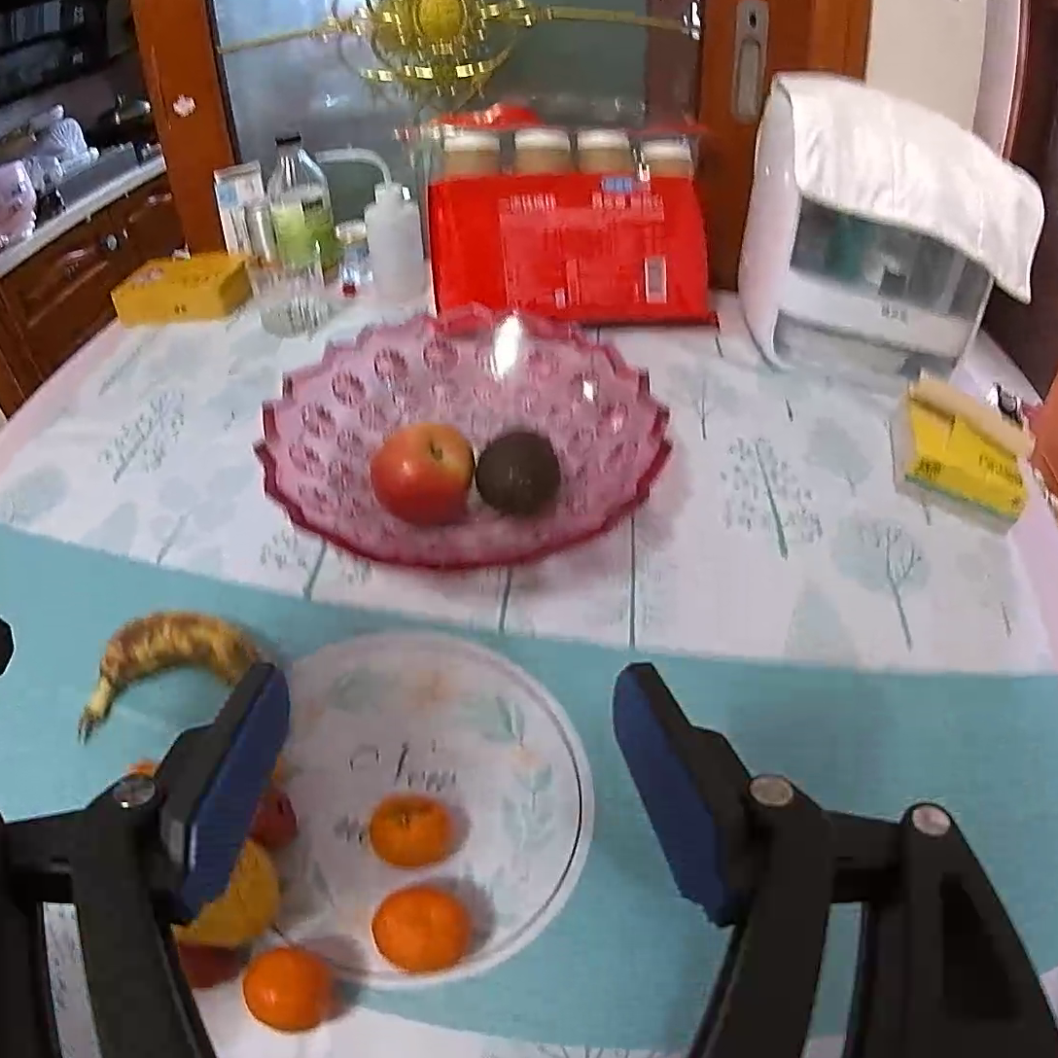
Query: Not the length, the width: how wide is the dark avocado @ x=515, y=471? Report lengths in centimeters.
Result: The dark avocado @ x=515, y=471: about 5.5 cm.
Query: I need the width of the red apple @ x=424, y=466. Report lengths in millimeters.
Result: It measures about 67 mm.
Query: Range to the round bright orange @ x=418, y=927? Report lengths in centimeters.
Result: Somewhere near 21.3 cm.
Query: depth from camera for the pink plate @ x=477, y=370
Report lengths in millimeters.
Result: 490 mm.
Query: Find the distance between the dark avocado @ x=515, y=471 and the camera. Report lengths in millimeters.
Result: I'd say 376 mm.
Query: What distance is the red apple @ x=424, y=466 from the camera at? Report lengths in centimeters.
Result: 37.4 cm from the camera.
